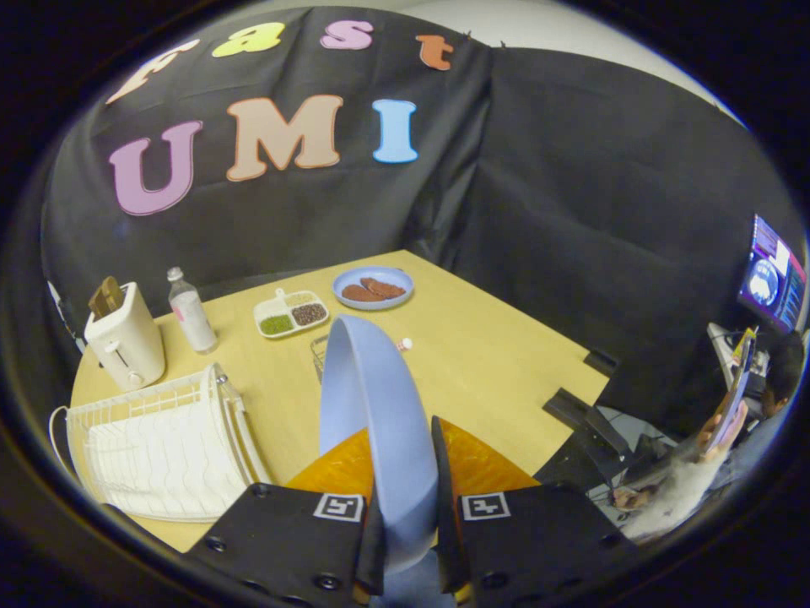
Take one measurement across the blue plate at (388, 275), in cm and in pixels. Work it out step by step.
Real size ≈ 21.8 cm
Edge pixels: (332, 288), (413, 288)
Size in the image = 413 − 332 = 81 px
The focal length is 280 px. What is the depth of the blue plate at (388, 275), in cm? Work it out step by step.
Depth = focal length × real size ÷ size in the image = 280 × 21.8 ÷ 81 = 75.4 cm
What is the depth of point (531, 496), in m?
0.059
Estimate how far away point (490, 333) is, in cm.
59.3
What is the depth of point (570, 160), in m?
0.709
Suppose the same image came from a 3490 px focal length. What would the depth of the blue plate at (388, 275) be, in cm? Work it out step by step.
Depth = focal length × real size ÷ size in the image = 3490 × 21.8 ÷ 81 = 939.3 cm
